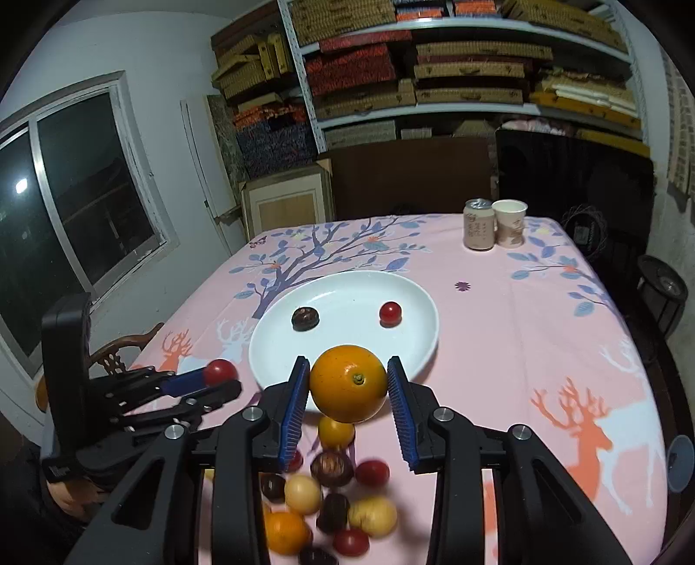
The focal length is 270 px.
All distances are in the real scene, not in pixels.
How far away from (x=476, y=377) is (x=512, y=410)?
0.202 ft

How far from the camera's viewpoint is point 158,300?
1.19 m

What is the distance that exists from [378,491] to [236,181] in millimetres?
1849

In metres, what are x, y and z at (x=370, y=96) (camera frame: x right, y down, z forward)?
(0.105, -0.983, 1.047)

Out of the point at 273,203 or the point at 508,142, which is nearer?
the point at 508,142

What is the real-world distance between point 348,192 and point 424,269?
41.53 inches

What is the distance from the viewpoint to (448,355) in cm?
31.3

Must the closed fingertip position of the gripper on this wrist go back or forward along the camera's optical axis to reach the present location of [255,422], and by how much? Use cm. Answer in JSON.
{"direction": "back", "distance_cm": 5.9}

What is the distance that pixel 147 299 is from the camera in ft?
3.70

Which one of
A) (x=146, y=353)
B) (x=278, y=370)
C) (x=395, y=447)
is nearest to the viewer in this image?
(x=395, y=447)

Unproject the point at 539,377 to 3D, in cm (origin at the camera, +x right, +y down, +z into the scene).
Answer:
(22.2, 9.5, 24.5)

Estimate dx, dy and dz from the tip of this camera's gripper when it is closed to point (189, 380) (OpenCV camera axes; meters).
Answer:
(-0.133, 0.033, 0.056)

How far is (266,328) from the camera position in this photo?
390mm

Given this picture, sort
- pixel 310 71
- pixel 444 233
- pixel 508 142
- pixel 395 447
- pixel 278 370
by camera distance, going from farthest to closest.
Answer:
pixel 310 71 → pixel 508 142 → pixel 444 233 → pixel 278 370 → pixel 395 447

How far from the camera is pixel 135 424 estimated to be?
11.5 cm

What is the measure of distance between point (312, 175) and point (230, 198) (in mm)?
622

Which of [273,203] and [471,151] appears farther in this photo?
[273,203]

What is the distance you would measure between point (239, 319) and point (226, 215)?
137.5 centimetres

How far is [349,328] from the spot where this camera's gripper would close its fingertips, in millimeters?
254

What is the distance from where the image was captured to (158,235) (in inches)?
47.84

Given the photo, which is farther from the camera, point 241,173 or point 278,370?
point 241,173

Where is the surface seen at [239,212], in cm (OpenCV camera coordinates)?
(-75.4, -57.6, 166.3)

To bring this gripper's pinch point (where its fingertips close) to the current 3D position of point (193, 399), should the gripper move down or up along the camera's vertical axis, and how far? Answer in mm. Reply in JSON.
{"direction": "down", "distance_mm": 37}

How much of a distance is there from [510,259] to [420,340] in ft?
0.90

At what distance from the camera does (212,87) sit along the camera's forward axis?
1.19m

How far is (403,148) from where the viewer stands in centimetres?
116.7

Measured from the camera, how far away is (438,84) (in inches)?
36.64
